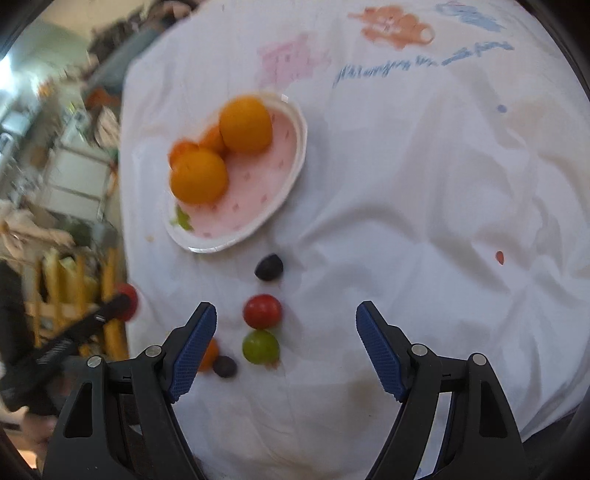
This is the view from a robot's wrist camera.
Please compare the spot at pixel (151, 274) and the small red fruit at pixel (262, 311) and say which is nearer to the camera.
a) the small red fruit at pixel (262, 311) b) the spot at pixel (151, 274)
a
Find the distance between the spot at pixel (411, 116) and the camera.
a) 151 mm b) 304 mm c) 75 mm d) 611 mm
a
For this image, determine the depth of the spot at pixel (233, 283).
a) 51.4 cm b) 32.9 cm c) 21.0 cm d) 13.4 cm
c
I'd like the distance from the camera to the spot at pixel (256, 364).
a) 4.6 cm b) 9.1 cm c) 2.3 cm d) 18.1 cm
d
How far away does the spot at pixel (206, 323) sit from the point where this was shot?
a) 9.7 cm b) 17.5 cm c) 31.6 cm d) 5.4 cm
a
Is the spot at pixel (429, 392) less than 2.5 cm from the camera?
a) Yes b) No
b
